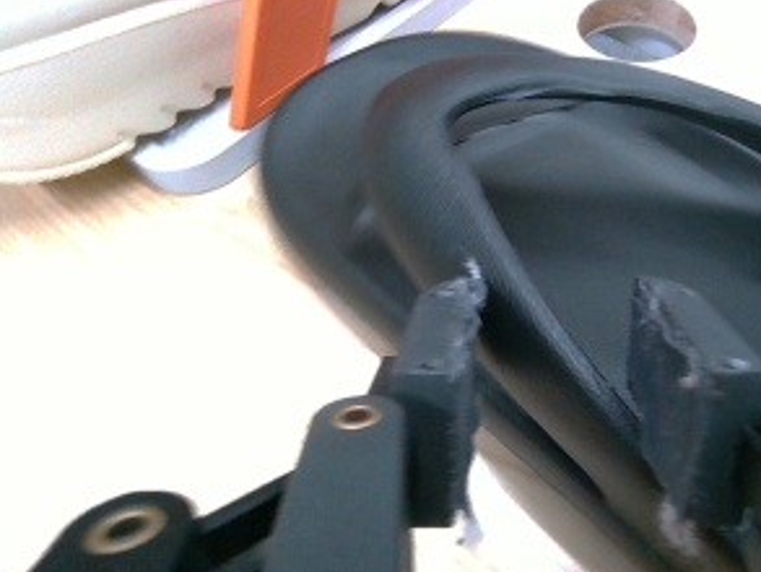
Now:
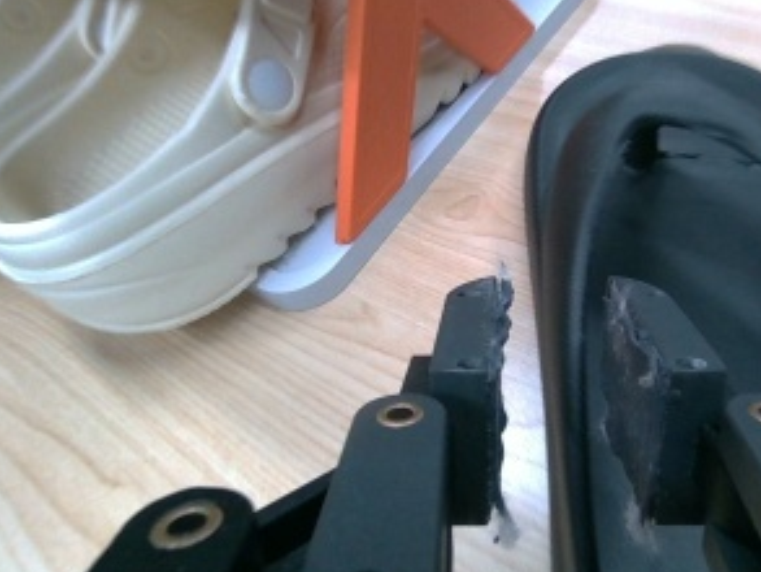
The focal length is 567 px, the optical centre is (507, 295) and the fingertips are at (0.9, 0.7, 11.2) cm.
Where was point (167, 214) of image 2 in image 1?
[19, 47]
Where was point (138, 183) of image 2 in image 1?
out of view
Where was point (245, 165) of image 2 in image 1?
[125, 13]
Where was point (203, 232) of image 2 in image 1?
[66, 79]
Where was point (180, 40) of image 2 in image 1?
out of view
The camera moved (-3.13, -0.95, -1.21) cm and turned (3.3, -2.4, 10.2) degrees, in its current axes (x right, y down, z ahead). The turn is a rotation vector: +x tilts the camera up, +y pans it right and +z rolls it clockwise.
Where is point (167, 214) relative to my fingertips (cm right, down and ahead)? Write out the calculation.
Same point in image 1: (19, 47)
Lens distortion: small
Without the rotation = (19, 47) rotated by (-3.3, 2.4, -10.2) degrees = (36, 175)
Parallax in x = 36 - 167 = -131 px
Pixels from centre = 36 - 507 = -471 px
Depth = (focal length * move right - pixels from centre * move ahead) / parallax = (567 * (-3.13) - (-471) * (-1.21)) / (-131) = (-1774.71 - 569.91) / (-131) = -2344.62 / (-131) = 17.9 cm
Right of the camera = (x - centre x) * depth / focal length = (167 - 507) * 17.9 / 567 = -10.7 cm
Down from the camera = (y - centre y) * depth / focal length = (214 - 295) * 17.9 / 567 = -2.6 cm
Offset = (right, down, depth) - fingertips = (-10.7, -2.6, 17.9) - (0.9, 0.7, 11.2) = (-11.6, -3.3, 6.7) cm
Would the fingertips close on that exact spot? no
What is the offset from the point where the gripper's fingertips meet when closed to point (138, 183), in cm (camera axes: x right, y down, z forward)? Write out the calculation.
Same point in image 1: out of view, so can't triangulate
Estimated depth ~ 16.9 cm
Right of the camera = (x - centre x) * depth / focal length = (138 - 507) * 16.9 / 567 = -11.0 cm
Down from the camera = (y - centre y) * depth / focal length = (183 - 295) * 16.9 / 567 = -3.3 cm
Offset = (right, down, depth) - fingertips = (-11.0, -3.3, 16.9) - (0.9, 0.7, 11.2) = (-11.9, -4.0, 5.7) cm
Would the fingertips close on that exact spot? no
